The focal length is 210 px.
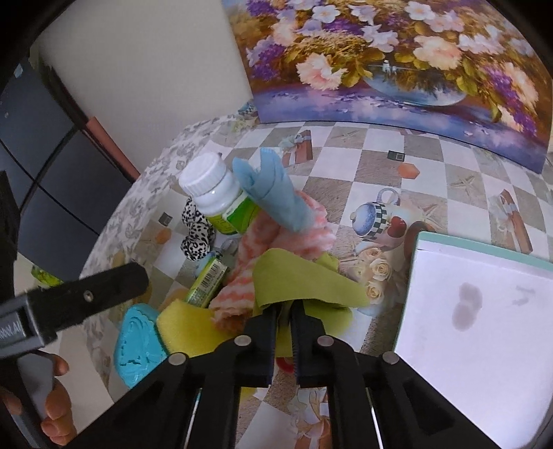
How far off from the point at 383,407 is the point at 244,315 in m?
0.11

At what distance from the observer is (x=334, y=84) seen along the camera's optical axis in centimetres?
27.5

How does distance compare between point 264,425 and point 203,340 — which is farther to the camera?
point 264,425

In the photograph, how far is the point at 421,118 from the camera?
0.24m

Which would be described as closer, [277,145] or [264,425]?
[264,425]

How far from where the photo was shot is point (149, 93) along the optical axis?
53.3 cm

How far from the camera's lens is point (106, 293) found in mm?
75

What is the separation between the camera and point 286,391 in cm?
16.1

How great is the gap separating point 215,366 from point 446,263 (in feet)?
0.69

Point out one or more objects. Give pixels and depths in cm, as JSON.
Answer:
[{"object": "rolled light-blue felt cloth", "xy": [276, 192], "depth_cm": 15.4}, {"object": "olive-green cloth", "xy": [300, 282], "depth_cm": 11.6}]

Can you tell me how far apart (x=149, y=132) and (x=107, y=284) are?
1.02 m

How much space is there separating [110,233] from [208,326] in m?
0.52

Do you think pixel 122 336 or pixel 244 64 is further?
pixel 244 64

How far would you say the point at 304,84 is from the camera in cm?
30.0

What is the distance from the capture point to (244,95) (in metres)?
0.45

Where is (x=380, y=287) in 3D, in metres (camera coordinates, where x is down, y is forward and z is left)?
(0.042, 0.181, -0.094)

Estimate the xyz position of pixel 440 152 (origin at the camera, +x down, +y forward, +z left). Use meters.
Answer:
(-0.134, 0.225, -0.234)

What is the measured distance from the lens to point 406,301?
14.6 centimetres
